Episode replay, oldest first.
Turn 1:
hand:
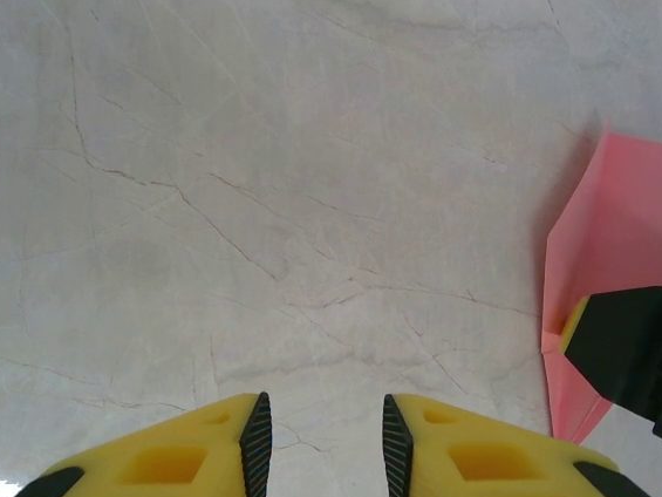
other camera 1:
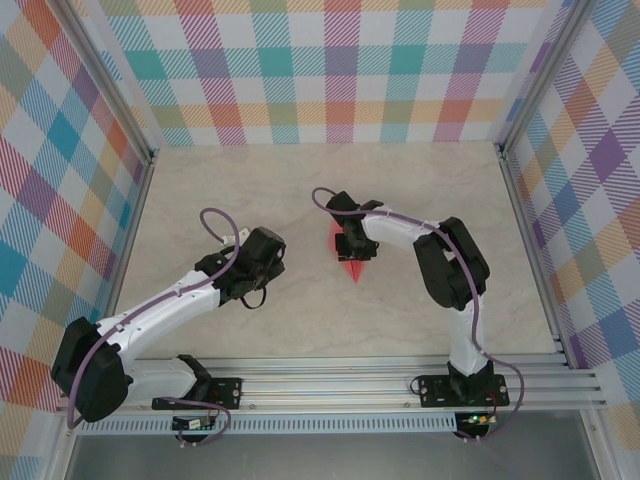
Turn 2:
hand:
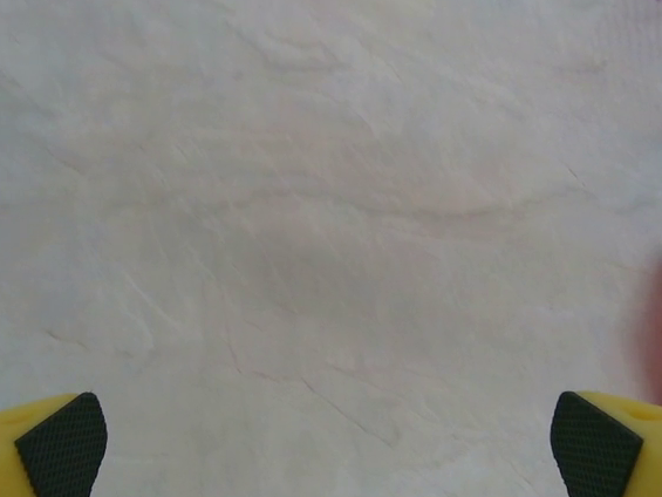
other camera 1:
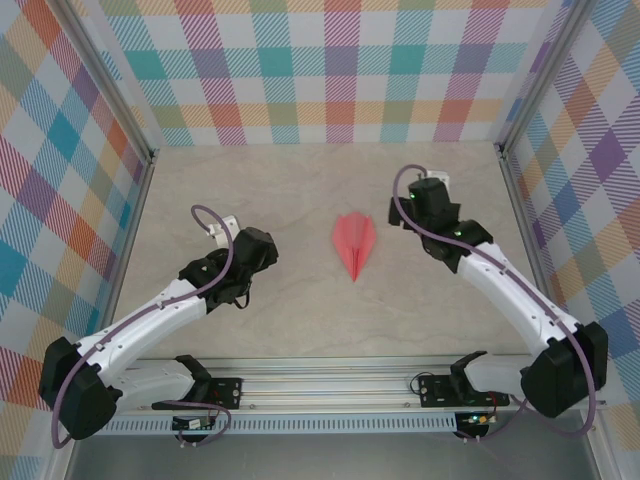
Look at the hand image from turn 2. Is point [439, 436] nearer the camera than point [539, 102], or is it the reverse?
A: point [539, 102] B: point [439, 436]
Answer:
B: point [439, 436]
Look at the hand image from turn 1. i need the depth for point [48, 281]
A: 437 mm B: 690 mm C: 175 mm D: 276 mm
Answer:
C: 175 mm
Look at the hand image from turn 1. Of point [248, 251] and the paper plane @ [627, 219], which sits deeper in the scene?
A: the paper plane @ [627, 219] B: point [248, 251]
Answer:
A: the paper plane @ [627, 219]
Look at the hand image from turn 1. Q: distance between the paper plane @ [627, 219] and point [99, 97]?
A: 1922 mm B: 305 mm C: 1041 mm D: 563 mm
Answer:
B: 305 mm
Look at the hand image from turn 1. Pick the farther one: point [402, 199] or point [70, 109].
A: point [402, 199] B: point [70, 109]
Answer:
A: point [402, 199]
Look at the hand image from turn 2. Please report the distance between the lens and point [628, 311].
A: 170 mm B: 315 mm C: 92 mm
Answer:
B: 315 mm
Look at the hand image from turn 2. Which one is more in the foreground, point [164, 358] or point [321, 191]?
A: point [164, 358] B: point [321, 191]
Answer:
A: point [164, 358]
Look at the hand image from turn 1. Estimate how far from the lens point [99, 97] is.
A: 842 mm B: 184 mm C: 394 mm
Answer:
B: 184 mm
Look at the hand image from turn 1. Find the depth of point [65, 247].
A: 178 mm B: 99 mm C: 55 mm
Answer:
A: 178 mm
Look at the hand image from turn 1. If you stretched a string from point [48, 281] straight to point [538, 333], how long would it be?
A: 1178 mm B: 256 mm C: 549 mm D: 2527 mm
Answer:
B: 256 mm
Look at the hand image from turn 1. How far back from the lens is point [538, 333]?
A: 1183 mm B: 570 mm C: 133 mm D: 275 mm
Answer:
D: 275 mm
